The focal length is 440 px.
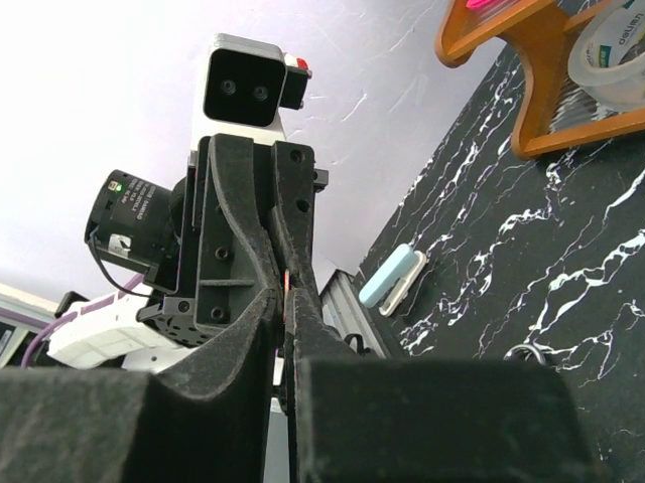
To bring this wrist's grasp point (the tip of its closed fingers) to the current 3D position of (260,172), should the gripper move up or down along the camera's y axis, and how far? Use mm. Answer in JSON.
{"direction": "up", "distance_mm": 54}

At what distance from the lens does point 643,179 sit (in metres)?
0.394

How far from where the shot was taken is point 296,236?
195 millimetres

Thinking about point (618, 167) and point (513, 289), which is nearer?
point (618, 167)

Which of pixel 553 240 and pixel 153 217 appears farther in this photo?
pixel 553 240

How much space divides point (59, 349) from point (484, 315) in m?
0.454

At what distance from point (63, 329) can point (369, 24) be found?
0.588 metres

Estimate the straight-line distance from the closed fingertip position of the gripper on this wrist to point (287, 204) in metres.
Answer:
0.072

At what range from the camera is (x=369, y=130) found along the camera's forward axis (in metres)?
0.729

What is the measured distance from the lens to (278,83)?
24.3 cm

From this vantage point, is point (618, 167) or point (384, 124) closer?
point (618, 167)

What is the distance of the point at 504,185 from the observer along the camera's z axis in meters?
0.547

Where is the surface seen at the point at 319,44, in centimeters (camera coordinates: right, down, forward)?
(-0.5, -29.9, 66.5)

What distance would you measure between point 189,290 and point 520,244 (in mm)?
384

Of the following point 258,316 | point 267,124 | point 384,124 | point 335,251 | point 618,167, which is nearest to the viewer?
point 258,316

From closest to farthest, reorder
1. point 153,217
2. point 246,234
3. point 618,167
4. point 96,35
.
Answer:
point 246,234
point 153,217
point 618,167
point 96,35

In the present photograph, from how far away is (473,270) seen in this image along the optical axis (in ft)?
1.738

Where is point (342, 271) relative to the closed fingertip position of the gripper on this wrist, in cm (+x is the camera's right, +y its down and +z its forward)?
(5.0, 3.7, 68.0)

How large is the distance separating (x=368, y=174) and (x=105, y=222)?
0.543 m

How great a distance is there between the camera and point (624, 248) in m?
0.382

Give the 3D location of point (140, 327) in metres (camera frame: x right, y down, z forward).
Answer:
(-0.160, 0.075, 0.374)

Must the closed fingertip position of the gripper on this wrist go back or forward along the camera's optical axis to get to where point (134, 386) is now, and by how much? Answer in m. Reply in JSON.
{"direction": "back", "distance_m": 0.110}

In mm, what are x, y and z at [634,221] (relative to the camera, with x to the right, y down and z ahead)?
(268, -17, 385)

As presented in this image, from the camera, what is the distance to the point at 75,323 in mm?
436

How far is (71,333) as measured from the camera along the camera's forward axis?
0.436 metres

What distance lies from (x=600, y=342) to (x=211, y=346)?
1.235 ft

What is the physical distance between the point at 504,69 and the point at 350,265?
15.85 inches
